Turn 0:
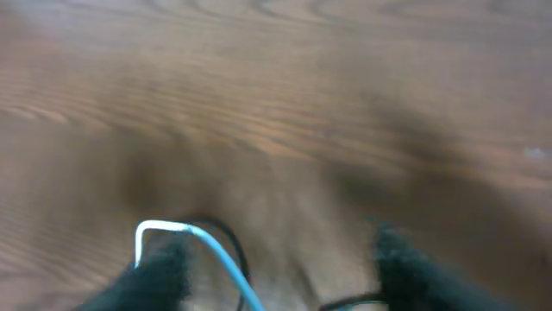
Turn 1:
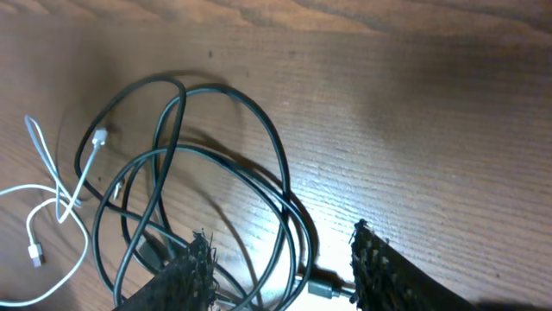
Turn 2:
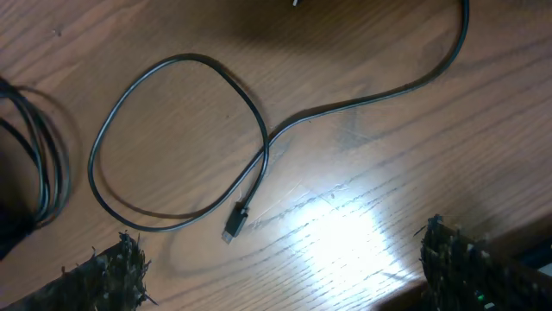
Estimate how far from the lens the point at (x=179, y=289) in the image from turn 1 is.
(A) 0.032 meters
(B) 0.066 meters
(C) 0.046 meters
B
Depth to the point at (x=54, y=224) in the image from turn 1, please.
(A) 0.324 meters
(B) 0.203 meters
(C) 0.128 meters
A
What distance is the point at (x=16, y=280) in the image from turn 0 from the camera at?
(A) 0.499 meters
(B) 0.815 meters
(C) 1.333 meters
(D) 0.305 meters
D
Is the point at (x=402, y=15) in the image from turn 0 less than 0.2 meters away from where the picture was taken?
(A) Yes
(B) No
B
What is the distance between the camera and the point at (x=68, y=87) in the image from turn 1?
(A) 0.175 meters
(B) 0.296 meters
B
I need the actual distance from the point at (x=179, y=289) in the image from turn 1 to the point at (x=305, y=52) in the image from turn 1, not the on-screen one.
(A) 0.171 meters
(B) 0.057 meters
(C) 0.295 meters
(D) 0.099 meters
A
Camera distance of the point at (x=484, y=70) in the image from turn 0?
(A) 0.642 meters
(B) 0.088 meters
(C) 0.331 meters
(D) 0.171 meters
C
